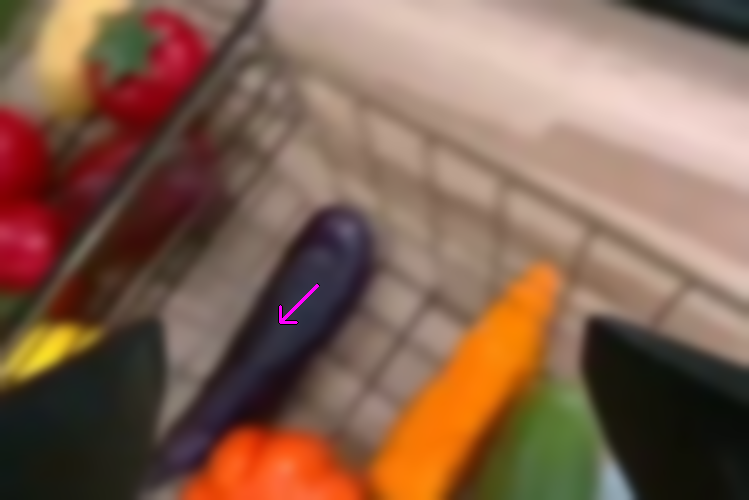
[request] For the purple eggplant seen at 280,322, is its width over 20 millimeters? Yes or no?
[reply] Yes
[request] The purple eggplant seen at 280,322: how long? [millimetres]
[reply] 142
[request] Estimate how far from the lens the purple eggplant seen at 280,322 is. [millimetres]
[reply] 306
